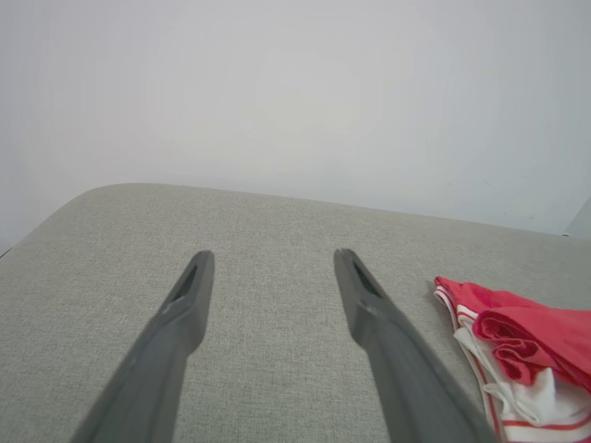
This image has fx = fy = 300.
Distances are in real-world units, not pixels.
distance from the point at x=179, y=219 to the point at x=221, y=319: 179 mm
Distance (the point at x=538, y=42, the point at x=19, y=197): 1084 mm
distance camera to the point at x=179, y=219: 391 mm
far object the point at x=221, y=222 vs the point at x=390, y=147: the point at x=390, y=147
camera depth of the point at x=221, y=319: 262 mm
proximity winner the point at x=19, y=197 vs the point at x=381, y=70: the point at x=381, y=70
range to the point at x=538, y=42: 516 mm
